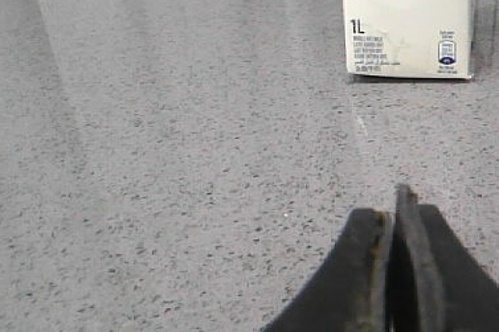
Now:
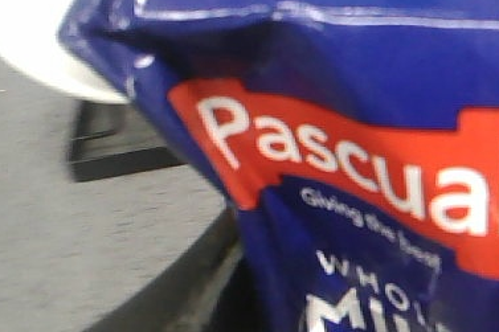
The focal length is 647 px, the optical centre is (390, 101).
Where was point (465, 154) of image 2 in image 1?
out of view
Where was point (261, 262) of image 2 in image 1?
out of view
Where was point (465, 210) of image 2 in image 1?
out of view
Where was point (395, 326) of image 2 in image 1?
out of view
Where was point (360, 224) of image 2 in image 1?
out of view
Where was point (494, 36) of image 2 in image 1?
out of view
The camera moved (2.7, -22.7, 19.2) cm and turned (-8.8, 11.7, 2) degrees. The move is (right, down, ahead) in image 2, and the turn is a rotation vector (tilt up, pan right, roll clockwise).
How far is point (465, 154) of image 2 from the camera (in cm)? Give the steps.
Match in image 1: out of view, so can't triangulate
Estimated depth ≈ 7.0 cm
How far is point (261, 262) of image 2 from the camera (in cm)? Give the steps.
Match in image 1: out of view, so can't triangulate
Estimated depth ≈ 9.3 cm
